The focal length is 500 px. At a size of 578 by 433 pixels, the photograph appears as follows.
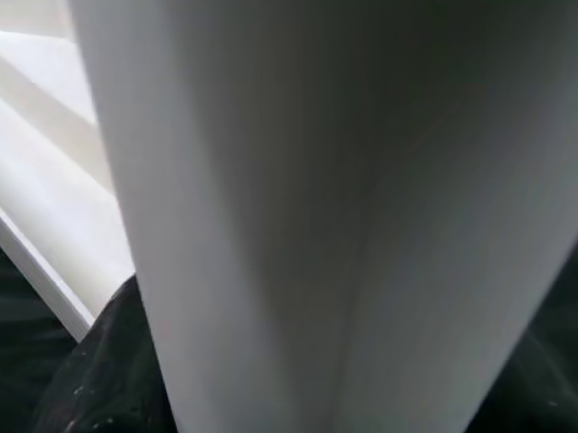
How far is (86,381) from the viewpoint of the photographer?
0.06 meters

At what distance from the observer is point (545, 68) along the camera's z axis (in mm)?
47

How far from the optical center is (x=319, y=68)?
1.77 inches

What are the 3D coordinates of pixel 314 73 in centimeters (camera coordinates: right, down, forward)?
(0.2, -1.3, 4.5)

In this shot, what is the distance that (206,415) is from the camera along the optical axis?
0.06m

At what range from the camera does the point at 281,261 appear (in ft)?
0.18

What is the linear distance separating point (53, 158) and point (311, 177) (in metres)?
0.16

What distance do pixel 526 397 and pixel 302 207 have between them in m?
0.04

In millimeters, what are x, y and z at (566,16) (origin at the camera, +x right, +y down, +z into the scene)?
(24, -17, 45)

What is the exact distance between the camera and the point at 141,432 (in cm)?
5.6

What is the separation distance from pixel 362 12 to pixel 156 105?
21mm

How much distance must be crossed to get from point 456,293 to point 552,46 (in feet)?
0.09

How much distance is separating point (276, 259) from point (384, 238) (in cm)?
1.2

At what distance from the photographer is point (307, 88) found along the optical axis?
0.151 ft

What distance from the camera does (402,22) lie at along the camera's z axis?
1.69 inches

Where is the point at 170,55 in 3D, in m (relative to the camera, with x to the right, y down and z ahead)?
(-0.011, -0.015, 0.046)

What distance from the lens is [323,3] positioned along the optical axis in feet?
0.14
